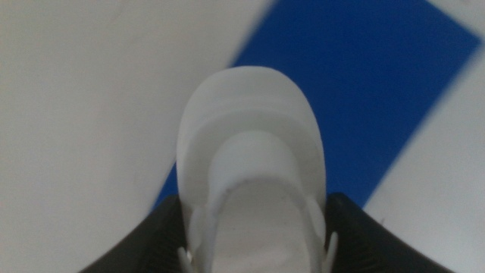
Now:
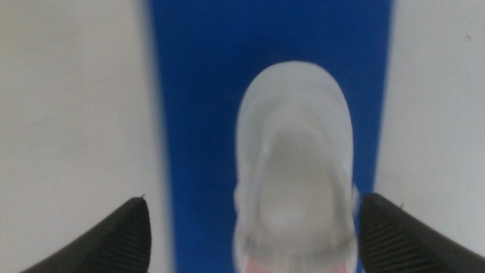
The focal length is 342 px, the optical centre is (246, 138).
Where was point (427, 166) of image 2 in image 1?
[413, 199]
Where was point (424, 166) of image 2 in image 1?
[410, 198]
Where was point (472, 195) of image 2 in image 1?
[437, 238]
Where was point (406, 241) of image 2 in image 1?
on the gripper
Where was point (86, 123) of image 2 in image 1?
[124, 31]
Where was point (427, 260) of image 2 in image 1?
on the gripper
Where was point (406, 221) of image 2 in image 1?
on the gripper
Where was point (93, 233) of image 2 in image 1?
on the gripper
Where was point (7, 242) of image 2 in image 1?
out of view
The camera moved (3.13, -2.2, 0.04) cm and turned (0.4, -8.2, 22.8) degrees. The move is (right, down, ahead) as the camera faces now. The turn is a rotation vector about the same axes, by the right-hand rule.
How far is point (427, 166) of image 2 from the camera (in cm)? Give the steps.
Match in image 1: (413, 199)
Lens distortion: small
Corrected for the turn = (413, 199) rotated by (-0.4, 8.2, -22.8) degrees = (490, 121)
Disparity in x = 490 - 427 = 63 px
Pixels from centre = 490 - 246 = 244 px
Depth = (focal length × move right - pixels from centre × move ahead) / disparity = (342 × 3.13 - 244 × 0.04) / 63 = (1070.46 - 9.76) / 63 = 1060.7 / 63 = 16.8 cm
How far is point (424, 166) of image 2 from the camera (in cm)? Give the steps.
Match in image 1: (410, 198)
Lens distortion: small
Corrected for the turn = (410, 198) rotated by (-0.4, 8.2, -22.8) degrees = (486, 121)
Disparity in x = 486 - 424 = 62 px
Pixels from centre = 486 - 246 = 240 px
Depth = (focal length × move right - pixels from centre × move ahead) / disparity = (342 × 3.13 - 240 × 0.04) / 62 = (1070.46 - 9.6) / 62 = 1060.86 / 62 = 17.1 cm
